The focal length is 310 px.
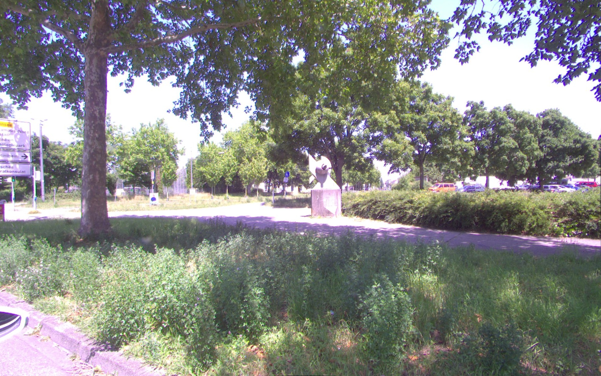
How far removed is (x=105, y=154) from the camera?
846cm

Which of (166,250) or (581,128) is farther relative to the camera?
(581,128)

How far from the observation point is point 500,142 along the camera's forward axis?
94.3 ft

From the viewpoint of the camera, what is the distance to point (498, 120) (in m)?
28.9

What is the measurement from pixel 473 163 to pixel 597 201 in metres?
25.3

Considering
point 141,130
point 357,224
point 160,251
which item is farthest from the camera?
point 141,130

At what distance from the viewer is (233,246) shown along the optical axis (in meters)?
7.00

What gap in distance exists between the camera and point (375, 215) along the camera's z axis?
14278 mm

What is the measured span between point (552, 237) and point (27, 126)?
22104mm

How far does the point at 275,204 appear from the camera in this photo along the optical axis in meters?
26.1

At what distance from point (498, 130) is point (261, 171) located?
95.4 feet

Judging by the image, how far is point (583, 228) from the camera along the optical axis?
8.68 metres

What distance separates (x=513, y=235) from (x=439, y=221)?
2.16m

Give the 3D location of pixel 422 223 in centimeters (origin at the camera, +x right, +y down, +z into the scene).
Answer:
(461, 107, 1167)

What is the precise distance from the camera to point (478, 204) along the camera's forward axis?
10.0 meters

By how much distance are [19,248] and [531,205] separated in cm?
1283

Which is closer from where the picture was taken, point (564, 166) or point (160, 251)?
point (160, 251)

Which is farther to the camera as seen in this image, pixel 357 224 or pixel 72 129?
pixel 72 129

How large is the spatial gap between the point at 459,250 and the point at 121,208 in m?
24.1

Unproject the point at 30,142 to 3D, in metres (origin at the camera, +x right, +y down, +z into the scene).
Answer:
(-13.39, -2.44, 15.22)

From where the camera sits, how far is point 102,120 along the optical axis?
27.5ft

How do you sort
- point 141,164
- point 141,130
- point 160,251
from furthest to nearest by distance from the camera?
point 141,164 → point 141,130 → point 160,251

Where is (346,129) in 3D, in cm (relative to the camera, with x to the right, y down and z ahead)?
(312, -422, 2115)
